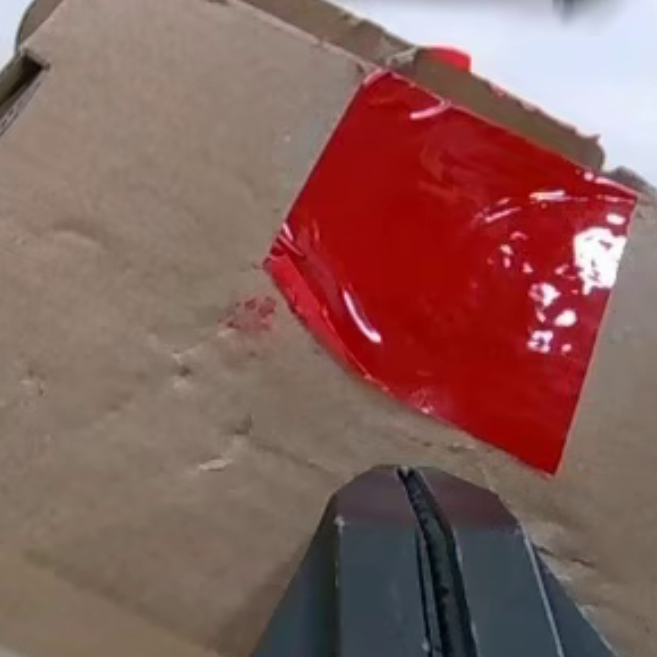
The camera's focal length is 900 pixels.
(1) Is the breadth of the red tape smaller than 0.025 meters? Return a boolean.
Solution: False
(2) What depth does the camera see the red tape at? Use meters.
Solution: It's about 0.122 meters away.
